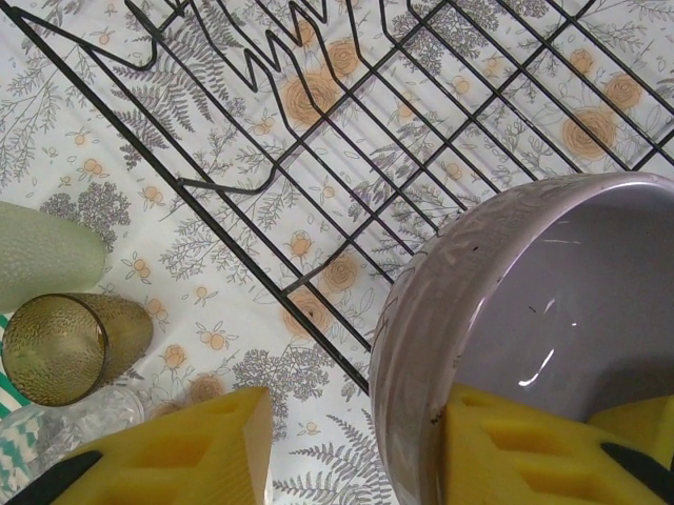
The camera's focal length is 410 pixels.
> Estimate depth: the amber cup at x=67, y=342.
10.4 inches
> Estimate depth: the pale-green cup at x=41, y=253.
10.3 inches
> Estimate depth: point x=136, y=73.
13.6 inches
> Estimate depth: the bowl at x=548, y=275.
5.6 inches
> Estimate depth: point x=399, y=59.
13.0 inches
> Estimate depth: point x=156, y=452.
2.7 inches
